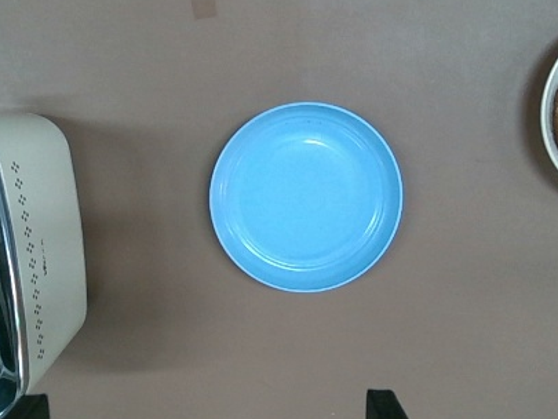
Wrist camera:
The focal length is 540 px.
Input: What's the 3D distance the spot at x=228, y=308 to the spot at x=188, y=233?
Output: 0.10 meters.
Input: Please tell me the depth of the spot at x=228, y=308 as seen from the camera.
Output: 0.60 meters.
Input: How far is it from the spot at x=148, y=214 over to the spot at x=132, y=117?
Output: 0.10 meters.
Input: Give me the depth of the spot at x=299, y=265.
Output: 0.58 meters.
